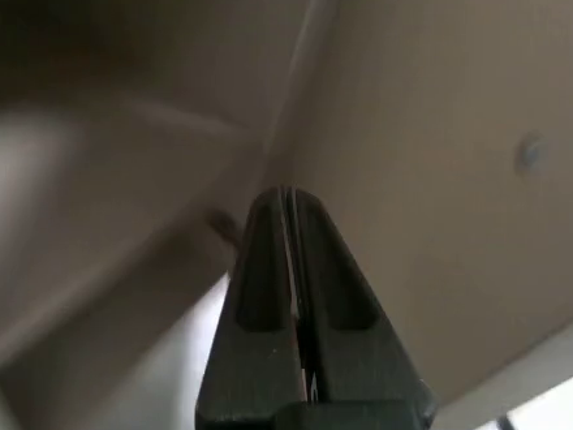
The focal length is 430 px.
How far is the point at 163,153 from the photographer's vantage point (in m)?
0.441

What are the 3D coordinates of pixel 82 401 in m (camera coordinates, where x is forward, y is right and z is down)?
(0.496, -0.252, 0.231)

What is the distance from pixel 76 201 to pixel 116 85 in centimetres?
20.4

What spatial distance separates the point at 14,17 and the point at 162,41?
0.254 m

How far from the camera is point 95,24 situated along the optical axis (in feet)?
1.733

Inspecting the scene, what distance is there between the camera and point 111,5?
1.637ft

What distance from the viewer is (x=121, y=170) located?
40.7 cm

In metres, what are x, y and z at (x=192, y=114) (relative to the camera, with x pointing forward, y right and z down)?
(0.502, -0.114, -0.121)

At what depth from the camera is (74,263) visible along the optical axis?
1.056 ft

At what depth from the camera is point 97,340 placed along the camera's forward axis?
54.9 cm

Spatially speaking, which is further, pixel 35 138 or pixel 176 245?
pixel 176 245

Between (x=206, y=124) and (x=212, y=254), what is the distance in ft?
0.750

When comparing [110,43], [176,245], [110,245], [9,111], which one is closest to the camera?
[110,245]

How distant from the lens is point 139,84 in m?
0.518

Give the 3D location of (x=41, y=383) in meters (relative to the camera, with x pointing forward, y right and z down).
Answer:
(0.486, -0.300, 0.206)

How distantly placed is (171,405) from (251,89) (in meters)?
0.504

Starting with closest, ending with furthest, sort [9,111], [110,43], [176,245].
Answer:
1. [9,111]
2. [110,43]
3. [176,245]

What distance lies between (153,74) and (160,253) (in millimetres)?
282

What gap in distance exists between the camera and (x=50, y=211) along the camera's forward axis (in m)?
0.348

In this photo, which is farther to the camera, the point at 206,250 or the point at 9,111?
the point at 206,250

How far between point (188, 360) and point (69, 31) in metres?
0.531

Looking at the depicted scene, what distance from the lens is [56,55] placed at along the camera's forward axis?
0.525 metres

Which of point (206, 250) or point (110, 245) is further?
point (206, 250)
